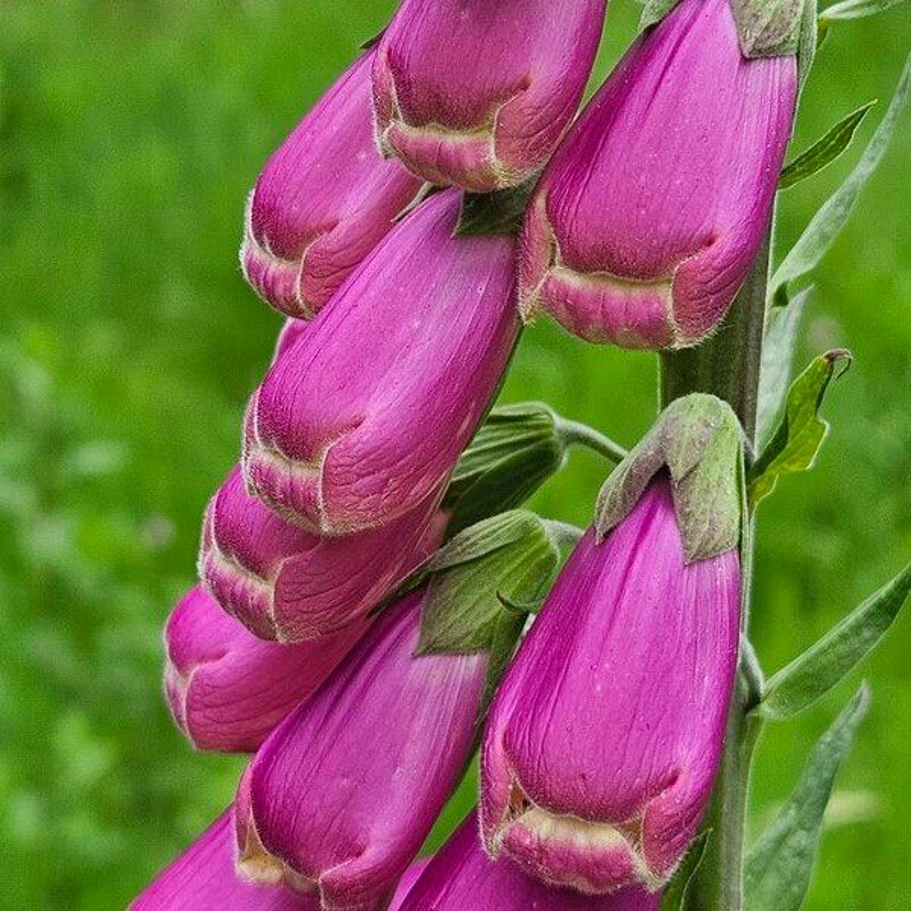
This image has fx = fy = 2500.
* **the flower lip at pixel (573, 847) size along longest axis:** 1.5 centimeters
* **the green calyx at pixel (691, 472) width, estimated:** 1.6 centimeters
